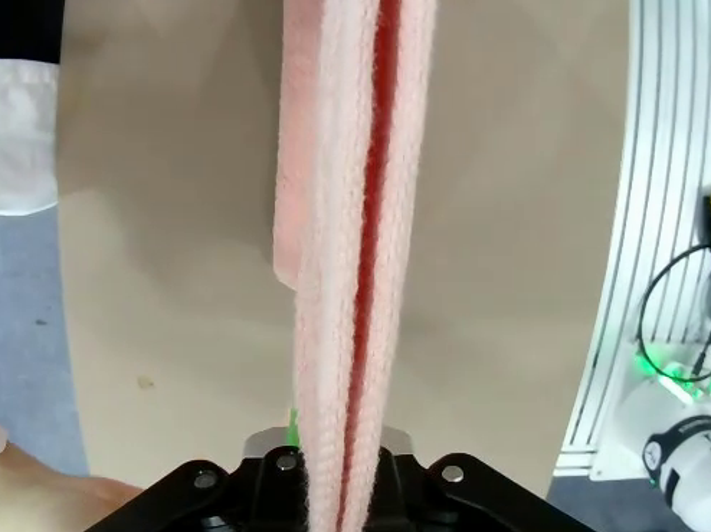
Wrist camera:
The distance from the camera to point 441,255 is 51 cm.
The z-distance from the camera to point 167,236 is 52 cm.
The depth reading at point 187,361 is 55 cm.
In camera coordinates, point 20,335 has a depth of 152 cm.
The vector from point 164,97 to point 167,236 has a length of 14 cm.
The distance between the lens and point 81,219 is 52 cm.
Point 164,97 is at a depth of 48 cm.
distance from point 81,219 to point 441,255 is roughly 39 cm
